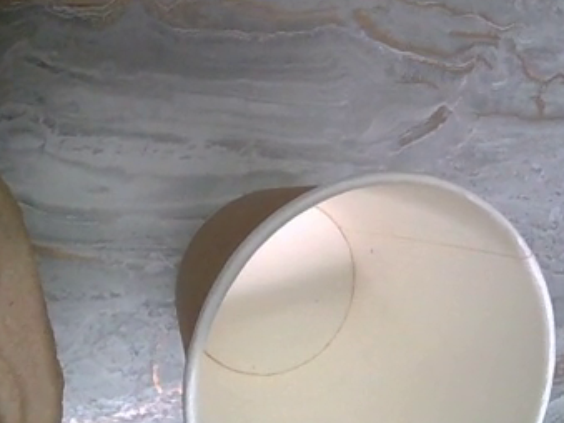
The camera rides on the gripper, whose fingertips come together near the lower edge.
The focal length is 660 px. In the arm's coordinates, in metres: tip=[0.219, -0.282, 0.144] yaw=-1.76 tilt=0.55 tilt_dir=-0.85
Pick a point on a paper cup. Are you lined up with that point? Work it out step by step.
Paper cup: pixel (366, 318)
Going straight down, the gripper lands at: (159, 262)
Offset right in the image ≈ 0.066 m
Offset up in the image ≈ -0.021 m
Image right, in the arm's axes = (cos(yaw), sin(yaw)) = (cos(-1.76), sin(-1.76)) = (-0.188, -0.982)
Image up, in the arm's axes = (-sin(yaw), cos(yaw)) = (0.982, -0.188)
Move = offset right · image right + offset up · image up = 0.066 · (-0.188, -0.982) + (-0.021) · (0.982, -0.188) = (-0.033, -0.061) m
Target = tip + move = (0.219, -0.282) + (-0.033, -0.061) = (0.186, -0.343) m
Length of the move = √((-0.033)² + (-0.061)²) = 0.069 m
Lined up (within 0.02 m)? 0.069 ≥ 0.02, so no
